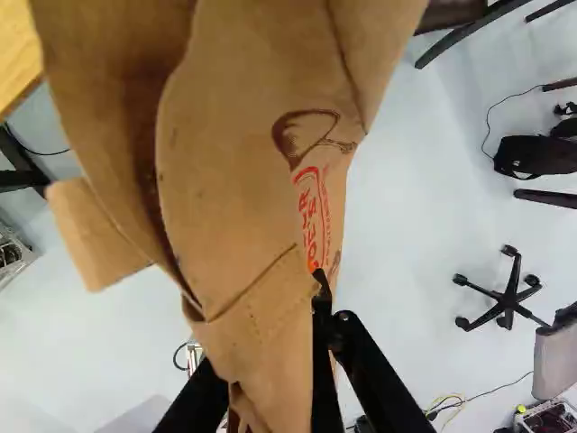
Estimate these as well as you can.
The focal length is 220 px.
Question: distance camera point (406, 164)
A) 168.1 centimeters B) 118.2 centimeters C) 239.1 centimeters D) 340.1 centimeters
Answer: B

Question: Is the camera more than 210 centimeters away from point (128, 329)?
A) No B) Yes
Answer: A

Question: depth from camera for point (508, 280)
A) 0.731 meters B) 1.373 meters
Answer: B

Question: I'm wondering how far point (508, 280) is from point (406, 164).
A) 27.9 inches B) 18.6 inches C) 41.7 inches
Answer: C

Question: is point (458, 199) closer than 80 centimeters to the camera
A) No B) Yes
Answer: A

